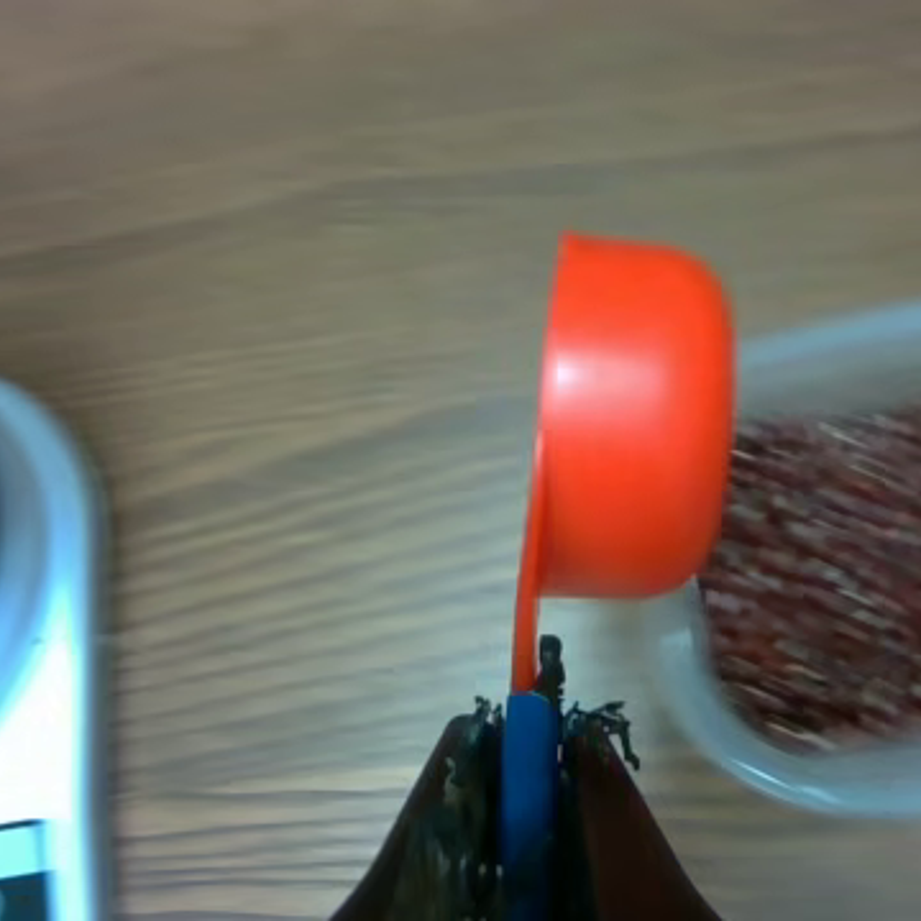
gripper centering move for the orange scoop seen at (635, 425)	Right: 1.1 cm, up: 3.0 cm.
